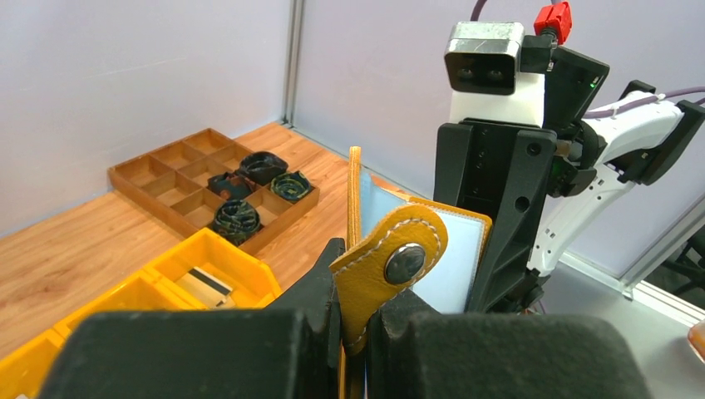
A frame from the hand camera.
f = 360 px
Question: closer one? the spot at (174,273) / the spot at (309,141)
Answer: spot at (174,273)

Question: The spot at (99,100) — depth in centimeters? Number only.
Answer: 64.7

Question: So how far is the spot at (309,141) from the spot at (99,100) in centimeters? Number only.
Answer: 51.5

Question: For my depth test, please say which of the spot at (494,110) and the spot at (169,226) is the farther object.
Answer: spot at (169,226)

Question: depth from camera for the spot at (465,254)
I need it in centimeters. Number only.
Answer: 19.2

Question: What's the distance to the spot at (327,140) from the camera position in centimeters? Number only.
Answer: 112.4

